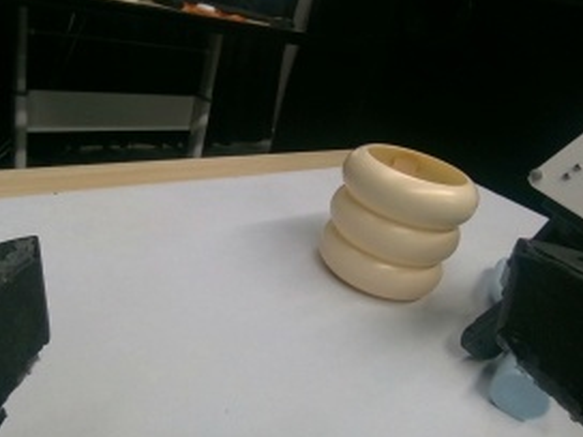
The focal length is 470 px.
estimated depth of point <425, 410> ... 28.4 centimeters
farther one between the blue cylinder located at <517, 390> and point <526, 225> ... point <526, 225>
additional distance point <151, 153> beyond point <307, 343> ... 185.6 centimeters
point <234, 418> depth (from camera) ... 23.6 centimeters
direct distance the blue cylinder located at <517, 390>–point <526, 225> ... 38.2 centimeters
sensor-to-point <509, 322> distance ... 9.3 centimeters
